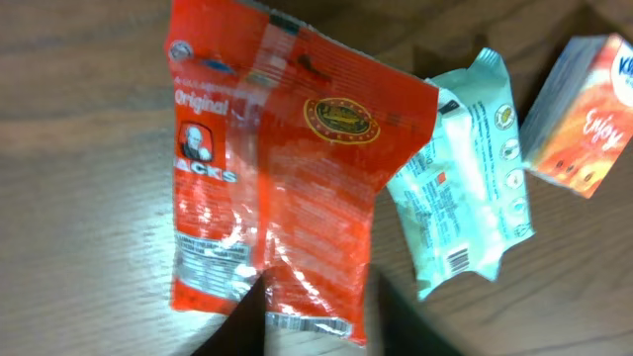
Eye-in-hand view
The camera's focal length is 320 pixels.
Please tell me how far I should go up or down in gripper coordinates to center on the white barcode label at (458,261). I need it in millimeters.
You'd move 55mm down.
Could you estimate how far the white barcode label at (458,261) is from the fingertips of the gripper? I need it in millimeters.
Estimated at 132mm.
